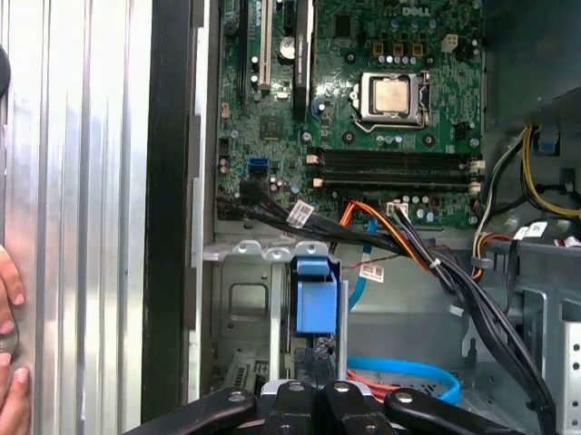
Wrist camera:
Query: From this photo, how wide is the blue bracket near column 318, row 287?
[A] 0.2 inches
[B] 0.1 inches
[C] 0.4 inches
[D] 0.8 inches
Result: D
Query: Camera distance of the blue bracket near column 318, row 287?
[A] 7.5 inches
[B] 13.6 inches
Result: A
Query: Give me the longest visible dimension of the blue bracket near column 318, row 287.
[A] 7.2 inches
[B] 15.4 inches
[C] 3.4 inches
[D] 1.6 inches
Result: D
